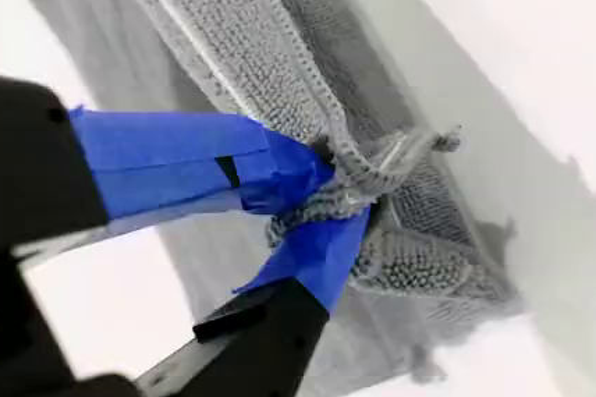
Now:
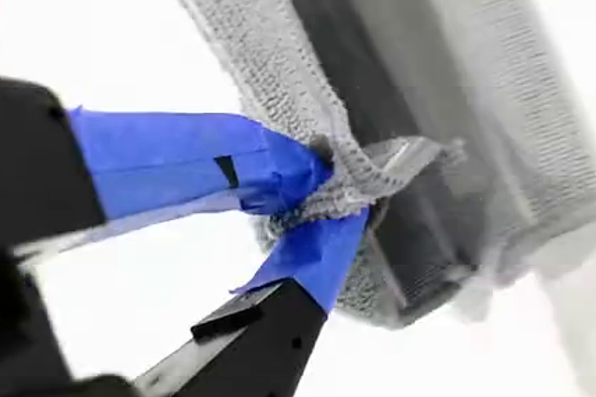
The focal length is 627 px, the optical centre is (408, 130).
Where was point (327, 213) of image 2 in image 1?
moved
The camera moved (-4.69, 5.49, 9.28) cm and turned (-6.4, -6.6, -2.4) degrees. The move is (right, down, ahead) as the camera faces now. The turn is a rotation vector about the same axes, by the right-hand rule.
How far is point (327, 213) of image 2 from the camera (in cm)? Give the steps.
In image 1: it moved, so can't triangulate
Depth ≈ 12.4 cm
